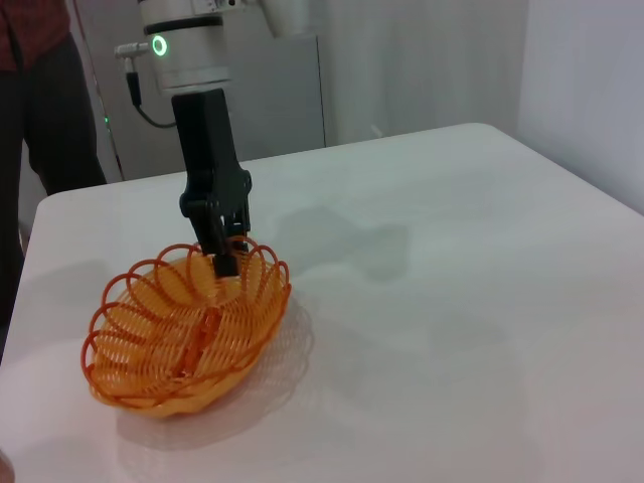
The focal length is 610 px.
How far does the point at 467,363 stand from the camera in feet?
1.510

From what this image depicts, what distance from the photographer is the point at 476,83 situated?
1082 millimetres

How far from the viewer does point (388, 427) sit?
41.1cm

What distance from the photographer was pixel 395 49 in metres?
1.389

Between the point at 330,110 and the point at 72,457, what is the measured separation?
1.710m

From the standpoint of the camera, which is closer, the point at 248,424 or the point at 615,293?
the point at 248,424

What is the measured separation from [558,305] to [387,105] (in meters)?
1.073

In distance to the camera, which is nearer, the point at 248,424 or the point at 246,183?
the point at 248,424

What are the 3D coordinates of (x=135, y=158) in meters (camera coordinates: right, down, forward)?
(-0.625, -0.274, 1.979)

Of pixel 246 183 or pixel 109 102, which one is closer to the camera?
pixel 246 183

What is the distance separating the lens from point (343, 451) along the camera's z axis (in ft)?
1.297

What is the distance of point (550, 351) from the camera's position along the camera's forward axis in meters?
0.469

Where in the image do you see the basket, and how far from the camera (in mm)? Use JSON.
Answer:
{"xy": [182, 337], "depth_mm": 464}

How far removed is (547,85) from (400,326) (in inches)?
17.32

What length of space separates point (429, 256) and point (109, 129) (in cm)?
158.7

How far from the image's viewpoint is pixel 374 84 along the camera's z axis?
1.565m

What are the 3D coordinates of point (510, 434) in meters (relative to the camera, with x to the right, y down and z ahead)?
(0.119, 0.125, 0.403)

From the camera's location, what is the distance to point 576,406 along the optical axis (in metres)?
0.422
